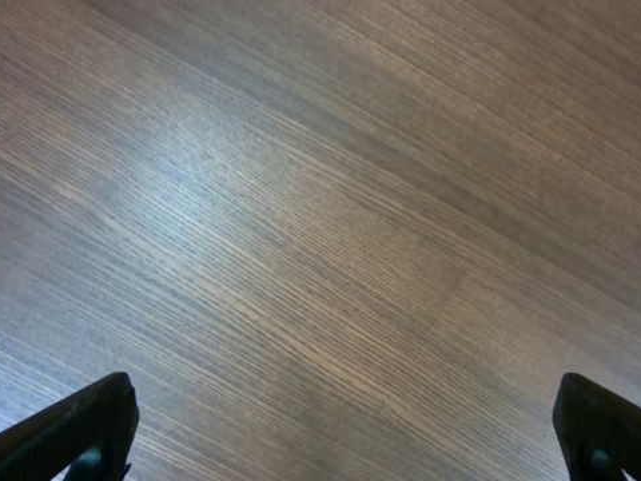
**distance camera the spot at pixel (374,442)
In millimetres, please. Number only.**
254

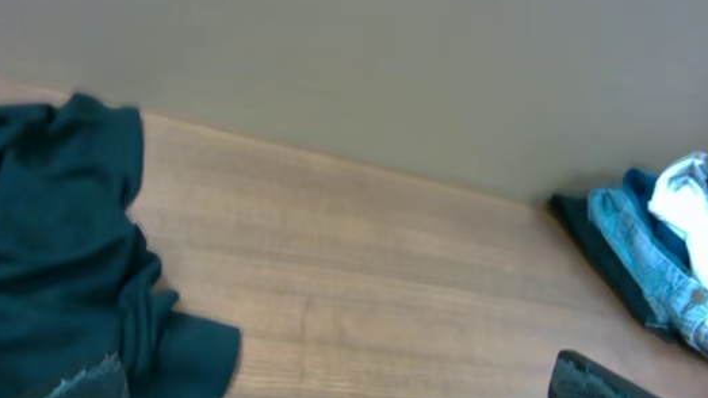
**distance camera the spot at pixel (408,92)
In millimetres, please. Number only.**
600

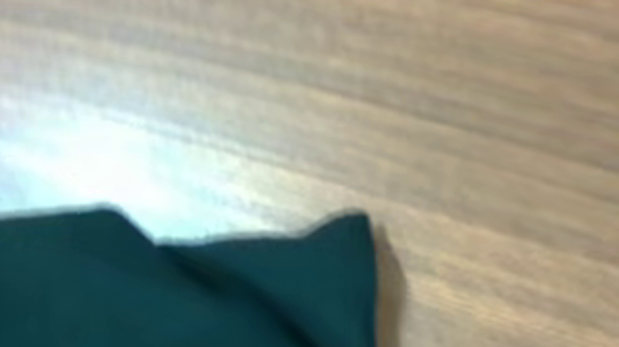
**distance camera the spot at pixel (519,23)
In millimetres, please. Number only.**
307

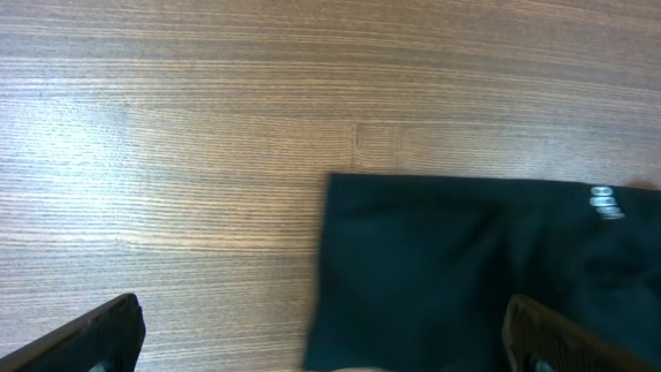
**distance camera the spot at pixel (296,10)
In millimetres, please. Number only.**
279

